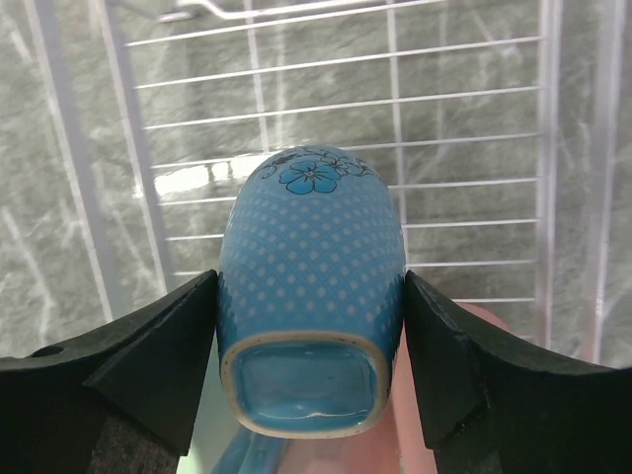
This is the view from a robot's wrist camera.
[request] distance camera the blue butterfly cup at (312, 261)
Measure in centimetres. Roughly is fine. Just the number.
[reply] 12
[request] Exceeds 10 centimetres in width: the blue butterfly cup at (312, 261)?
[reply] no
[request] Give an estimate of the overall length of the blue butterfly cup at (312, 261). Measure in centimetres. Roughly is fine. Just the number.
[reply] 11
